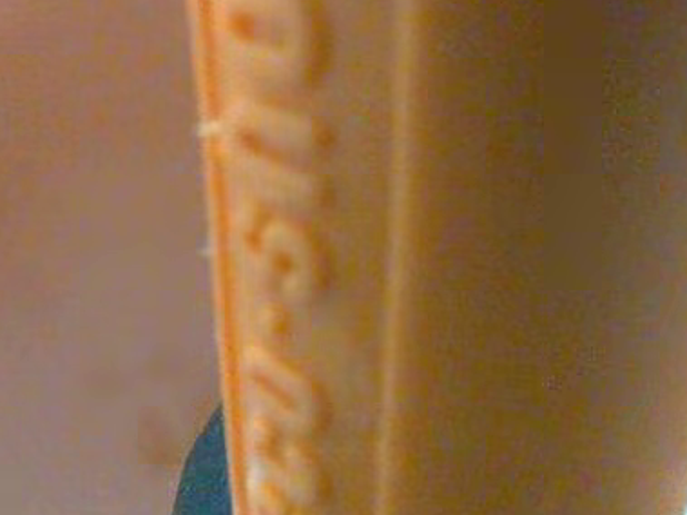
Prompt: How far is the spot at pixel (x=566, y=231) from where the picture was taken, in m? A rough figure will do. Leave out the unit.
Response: 0.05

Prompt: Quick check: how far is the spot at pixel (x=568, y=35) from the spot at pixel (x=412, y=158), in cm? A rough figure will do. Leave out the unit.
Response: 1

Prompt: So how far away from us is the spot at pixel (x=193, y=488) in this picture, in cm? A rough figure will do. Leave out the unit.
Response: 8

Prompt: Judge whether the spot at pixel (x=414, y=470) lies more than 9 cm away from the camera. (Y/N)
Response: N.

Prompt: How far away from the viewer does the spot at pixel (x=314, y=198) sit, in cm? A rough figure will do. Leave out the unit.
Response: 5

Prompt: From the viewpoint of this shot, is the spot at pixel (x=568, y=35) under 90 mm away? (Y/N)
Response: Y.

